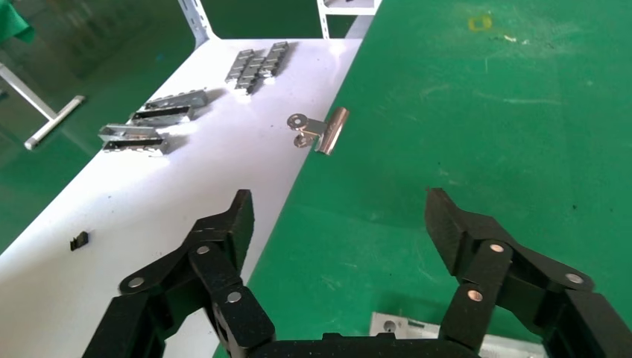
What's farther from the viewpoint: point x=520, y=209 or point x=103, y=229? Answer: point x=103, y=229
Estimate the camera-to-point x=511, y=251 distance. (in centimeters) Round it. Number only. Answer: 11
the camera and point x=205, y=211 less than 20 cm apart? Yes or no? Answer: No.
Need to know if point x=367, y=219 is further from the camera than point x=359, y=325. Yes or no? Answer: Yes.
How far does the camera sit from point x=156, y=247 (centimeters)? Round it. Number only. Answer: 44
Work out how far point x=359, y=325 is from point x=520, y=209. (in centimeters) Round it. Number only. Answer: 17
